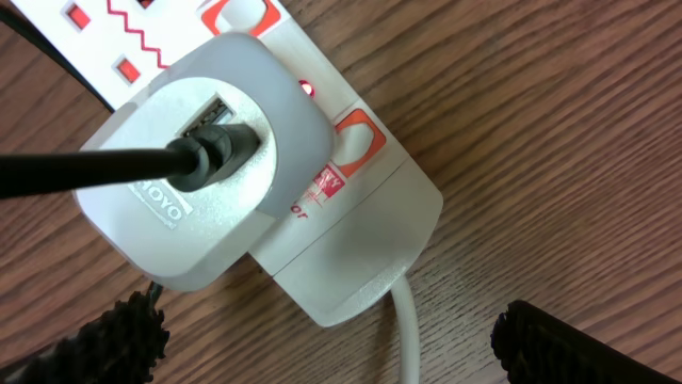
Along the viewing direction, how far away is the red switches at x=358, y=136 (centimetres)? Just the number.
11.6
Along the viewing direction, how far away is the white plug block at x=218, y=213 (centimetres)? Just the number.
8.5
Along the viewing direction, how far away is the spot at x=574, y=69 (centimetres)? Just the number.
13.3
